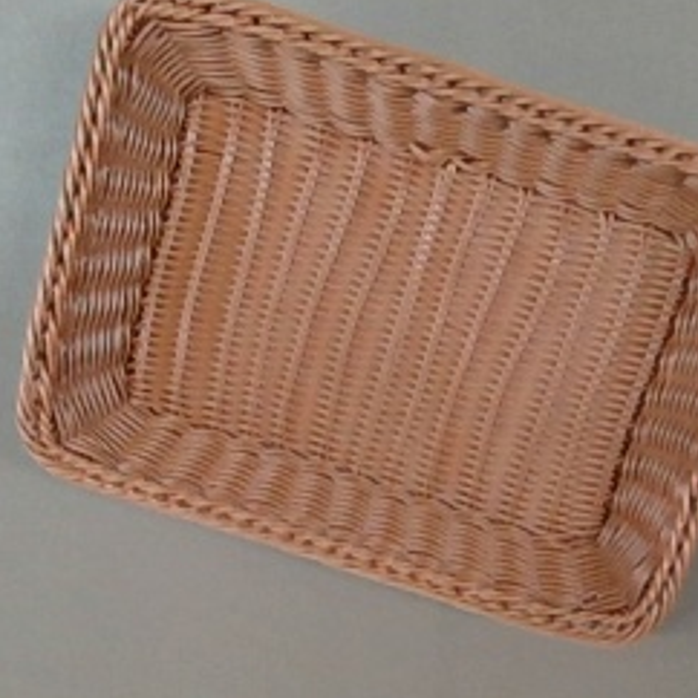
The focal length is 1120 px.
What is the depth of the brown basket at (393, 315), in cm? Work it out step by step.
True span ≈ 24.6 cm
Edges: (317, 556), (471, 72)
Span in the image = sqrt((471 - 317)^2 + (556 - 72)^2) = 508 px
Depth = focal length * true span / span in the image = 1120 * 24.6 / 508 = 54.2 cm
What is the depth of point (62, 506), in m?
0.633
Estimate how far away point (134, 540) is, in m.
0.635
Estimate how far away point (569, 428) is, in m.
0.609
